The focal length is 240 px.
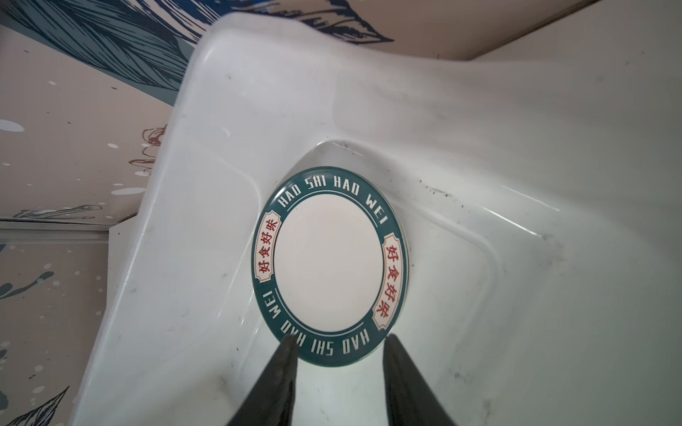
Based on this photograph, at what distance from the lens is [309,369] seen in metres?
0.273

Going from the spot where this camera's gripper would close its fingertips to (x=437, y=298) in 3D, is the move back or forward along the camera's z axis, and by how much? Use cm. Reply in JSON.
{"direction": "forward", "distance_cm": 12.1}

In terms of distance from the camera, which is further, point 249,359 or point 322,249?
point 249,359

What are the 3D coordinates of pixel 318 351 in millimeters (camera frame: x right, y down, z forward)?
(-21, 132, 238)

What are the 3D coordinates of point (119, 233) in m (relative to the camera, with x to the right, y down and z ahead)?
(-0.507, 0.051, 0.550)

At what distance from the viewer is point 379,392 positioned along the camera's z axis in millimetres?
232

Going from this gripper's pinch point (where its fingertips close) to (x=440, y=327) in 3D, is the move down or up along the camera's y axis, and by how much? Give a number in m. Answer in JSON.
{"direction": "down", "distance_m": 0.047}

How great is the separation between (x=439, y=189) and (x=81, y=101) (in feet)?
1.186

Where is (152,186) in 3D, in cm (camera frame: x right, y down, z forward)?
(-15.3, -1.8, 19.5)

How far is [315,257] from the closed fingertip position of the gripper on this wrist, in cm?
15.8

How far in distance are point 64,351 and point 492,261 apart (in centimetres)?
84.3

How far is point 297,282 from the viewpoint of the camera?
0.257 meters

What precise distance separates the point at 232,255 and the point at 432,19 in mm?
299

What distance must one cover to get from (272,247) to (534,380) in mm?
250

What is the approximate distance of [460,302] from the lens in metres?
0.206

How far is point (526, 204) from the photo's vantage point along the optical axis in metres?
0.190

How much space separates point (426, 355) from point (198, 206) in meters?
0.246

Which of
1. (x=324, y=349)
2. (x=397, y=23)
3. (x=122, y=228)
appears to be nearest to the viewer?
(x=397, y=23)

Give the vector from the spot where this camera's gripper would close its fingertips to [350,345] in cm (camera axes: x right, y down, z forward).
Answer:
(1.1, 7.0, 13.3)

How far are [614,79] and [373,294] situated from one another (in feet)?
0.786

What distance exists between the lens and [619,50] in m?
0.175

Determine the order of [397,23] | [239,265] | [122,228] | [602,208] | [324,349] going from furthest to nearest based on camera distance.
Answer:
[122,228]
[239,265]
[324,349]
[397,23]
[602,208]

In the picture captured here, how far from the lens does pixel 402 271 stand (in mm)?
211

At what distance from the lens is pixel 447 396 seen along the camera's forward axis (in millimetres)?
203

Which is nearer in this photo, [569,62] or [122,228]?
[569,62]

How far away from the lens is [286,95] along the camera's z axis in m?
0.224

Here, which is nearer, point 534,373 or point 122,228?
point 534,373
